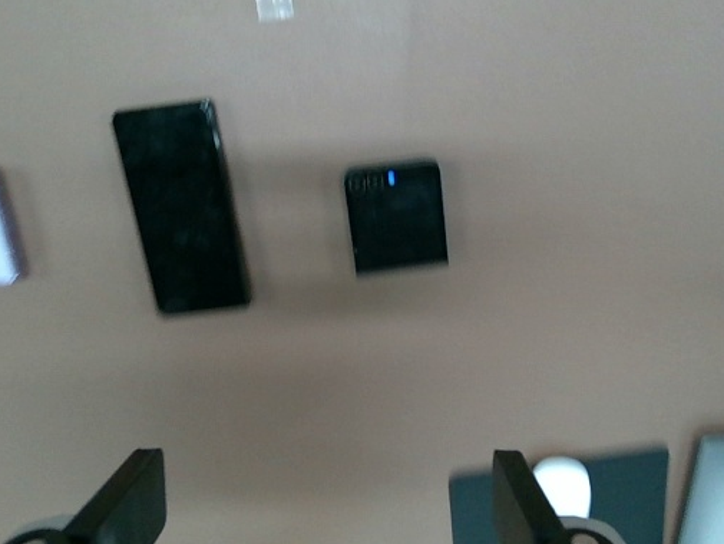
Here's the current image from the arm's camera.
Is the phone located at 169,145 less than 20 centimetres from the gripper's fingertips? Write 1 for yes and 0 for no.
0
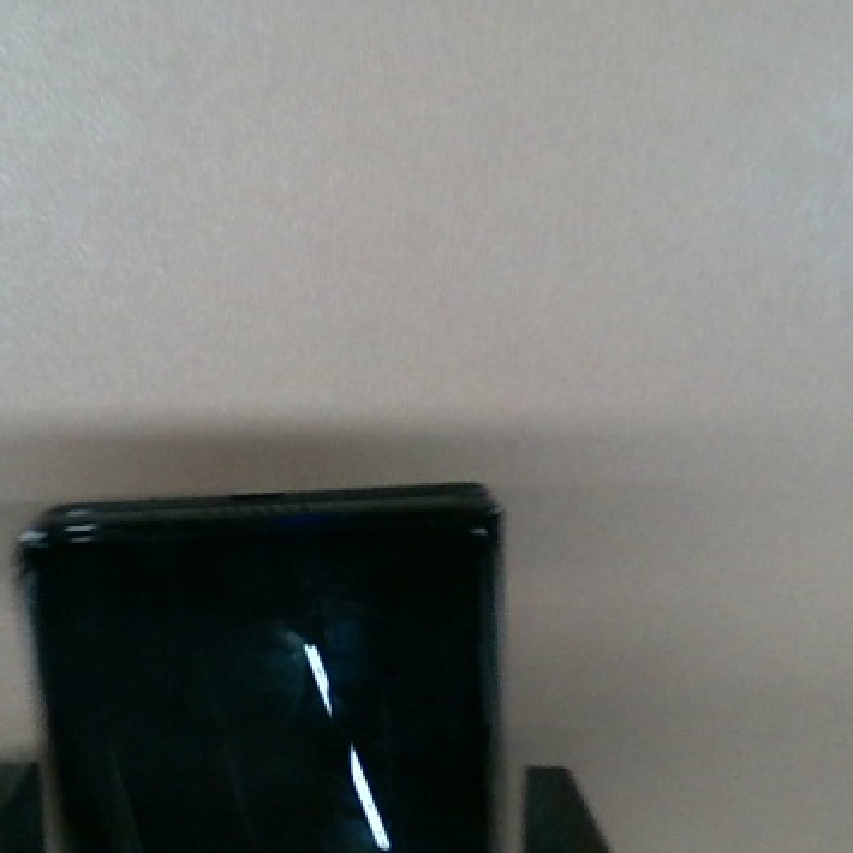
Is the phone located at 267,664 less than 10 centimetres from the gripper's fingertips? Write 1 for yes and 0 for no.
1
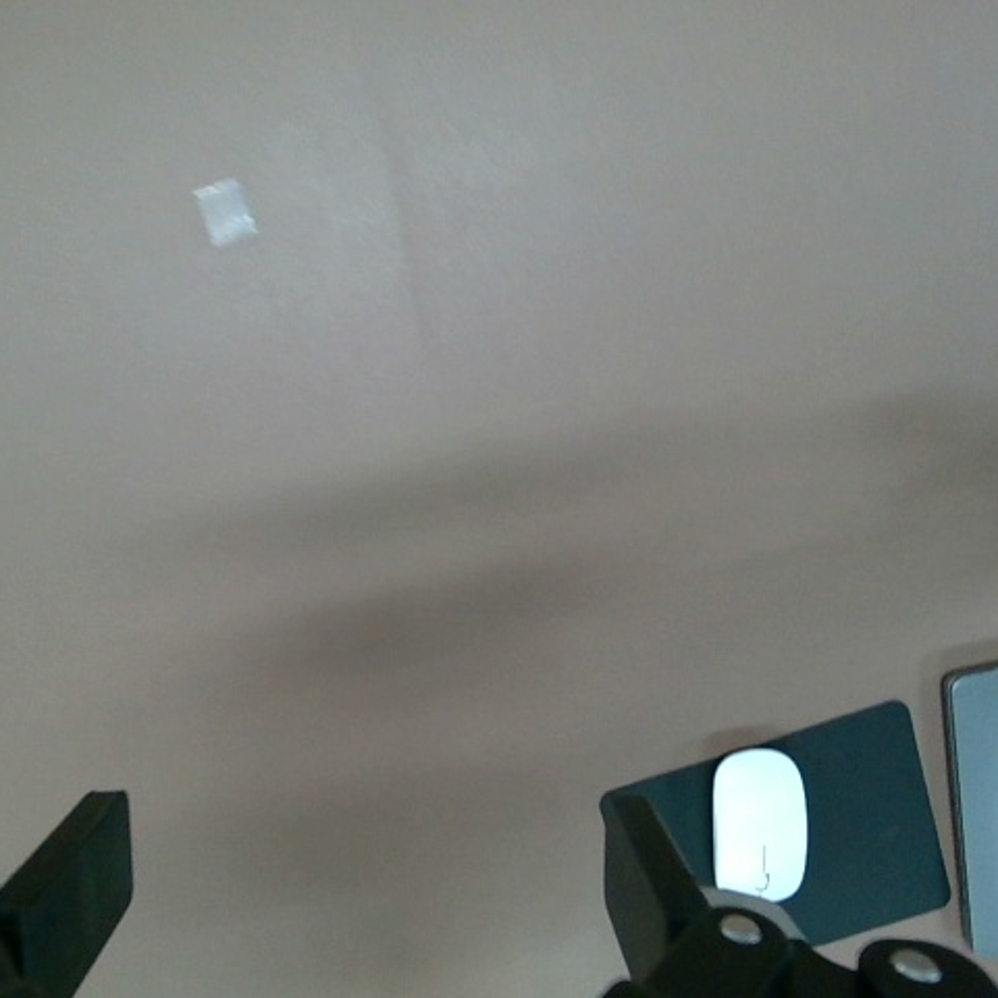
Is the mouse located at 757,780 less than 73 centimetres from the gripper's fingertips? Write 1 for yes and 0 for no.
1
